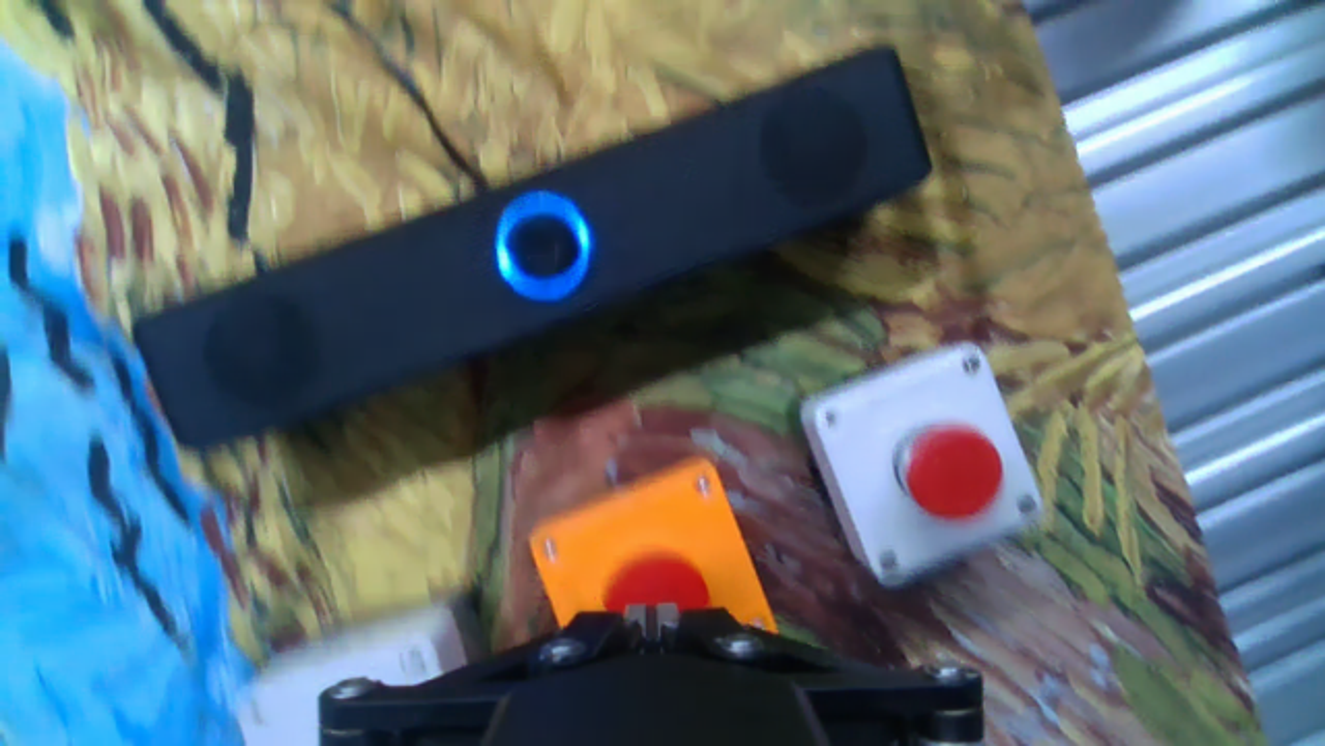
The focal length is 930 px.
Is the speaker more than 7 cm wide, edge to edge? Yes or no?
No.

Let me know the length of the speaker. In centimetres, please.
Around 31.5 cm.

